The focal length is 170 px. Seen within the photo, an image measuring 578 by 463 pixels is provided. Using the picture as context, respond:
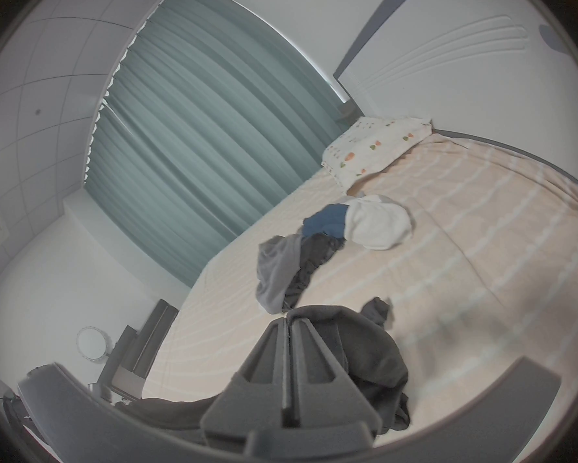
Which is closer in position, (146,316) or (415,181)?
(415,181)

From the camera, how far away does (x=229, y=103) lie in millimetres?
1191

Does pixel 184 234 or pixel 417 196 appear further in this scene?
pixel 184 234

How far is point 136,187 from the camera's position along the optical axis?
164.5cm

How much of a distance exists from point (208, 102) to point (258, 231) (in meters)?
1.257

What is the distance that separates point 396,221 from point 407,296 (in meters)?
0.156

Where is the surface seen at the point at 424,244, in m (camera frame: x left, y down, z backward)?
(-0.271, 0.026, -0.282)

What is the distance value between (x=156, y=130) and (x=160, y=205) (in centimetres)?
91.3

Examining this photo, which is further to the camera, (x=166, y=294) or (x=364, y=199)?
(x=166, y=294)

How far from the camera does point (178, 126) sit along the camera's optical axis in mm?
1282

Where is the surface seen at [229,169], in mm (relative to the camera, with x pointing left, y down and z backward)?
(573, -604, -1522)

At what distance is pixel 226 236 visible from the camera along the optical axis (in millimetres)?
1966

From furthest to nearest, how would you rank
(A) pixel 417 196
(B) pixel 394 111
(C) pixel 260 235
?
(C) pixel 260 235 → (B) pixel 394 111 → (A) pixel 417 196

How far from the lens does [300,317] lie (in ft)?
0.282

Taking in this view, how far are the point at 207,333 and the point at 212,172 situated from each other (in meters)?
1.445

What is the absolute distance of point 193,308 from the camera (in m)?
1.015

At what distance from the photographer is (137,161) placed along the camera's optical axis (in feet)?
4.812

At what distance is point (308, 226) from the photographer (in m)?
0.504

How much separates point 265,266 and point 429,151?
2.114 feet

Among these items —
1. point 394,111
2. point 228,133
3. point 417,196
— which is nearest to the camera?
point 417,196

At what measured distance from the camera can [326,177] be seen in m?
0.955

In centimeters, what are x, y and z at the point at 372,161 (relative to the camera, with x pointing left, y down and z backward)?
(-30.9, -25.7, -55.4)

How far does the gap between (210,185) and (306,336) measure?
1.836 meters
